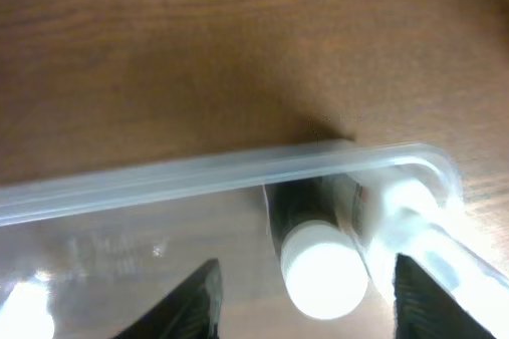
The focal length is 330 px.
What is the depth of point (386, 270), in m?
0.127
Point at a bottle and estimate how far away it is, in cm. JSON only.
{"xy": [321, 263], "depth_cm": 11.8}
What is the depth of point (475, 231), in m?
0.258
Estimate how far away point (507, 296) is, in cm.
9.9
